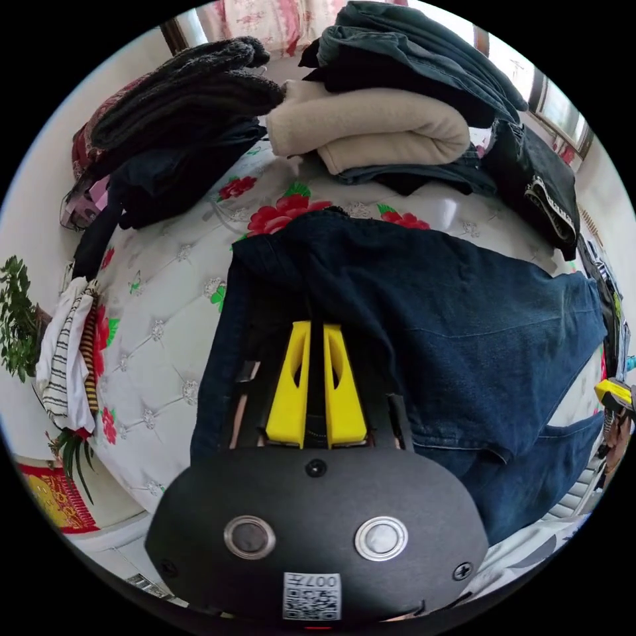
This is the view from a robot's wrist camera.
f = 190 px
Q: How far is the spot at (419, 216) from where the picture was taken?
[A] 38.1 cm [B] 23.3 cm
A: B
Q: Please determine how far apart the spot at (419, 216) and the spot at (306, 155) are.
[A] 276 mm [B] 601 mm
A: A
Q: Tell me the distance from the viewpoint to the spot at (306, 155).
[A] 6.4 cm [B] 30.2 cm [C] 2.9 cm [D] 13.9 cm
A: B
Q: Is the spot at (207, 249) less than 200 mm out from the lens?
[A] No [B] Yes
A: A
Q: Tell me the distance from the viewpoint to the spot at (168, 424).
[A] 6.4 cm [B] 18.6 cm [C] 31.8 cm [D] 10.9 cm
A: B
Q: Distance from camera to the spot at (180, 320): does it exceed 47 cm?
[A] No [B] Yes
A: A
